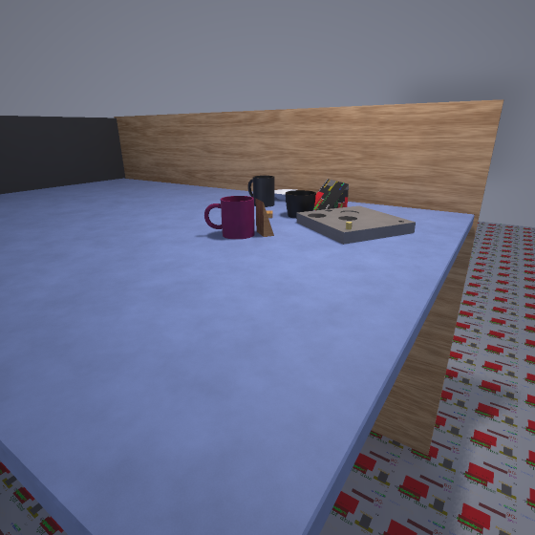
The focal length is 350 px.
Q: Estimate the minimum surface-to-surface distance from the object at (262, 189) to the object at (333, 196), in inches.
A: 4
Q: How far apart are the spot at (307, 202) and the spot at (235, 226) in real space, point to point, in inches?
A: 10
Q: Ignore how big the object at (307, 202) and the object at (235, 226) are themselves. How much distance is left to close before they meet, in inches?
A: 6
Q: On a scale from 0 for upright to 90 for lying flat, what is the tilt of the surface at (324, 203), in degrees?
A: 39
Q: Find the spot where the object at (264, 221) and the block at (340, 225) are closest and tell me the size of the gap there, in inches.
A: 4
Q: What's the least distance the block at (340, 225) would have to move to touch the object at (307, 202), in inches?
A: 1
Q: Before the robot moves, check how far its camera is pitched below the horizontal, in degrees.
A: 21
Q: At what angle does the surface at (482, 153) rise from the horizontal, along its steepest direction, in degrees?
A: 90
